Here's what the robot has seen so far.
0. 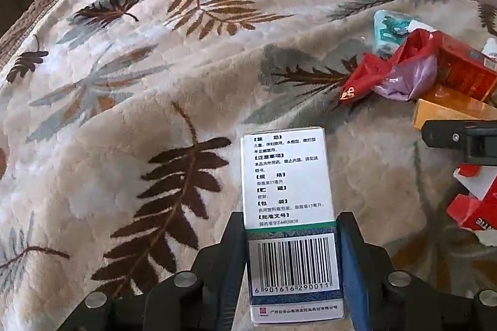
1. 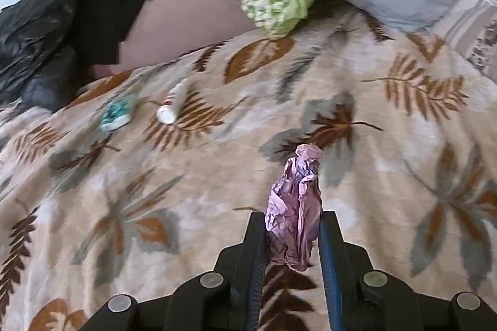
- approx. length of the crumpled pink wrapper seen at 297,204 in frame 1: 0.05 m
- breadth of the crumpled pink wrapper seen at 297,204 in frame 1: 0.02 m
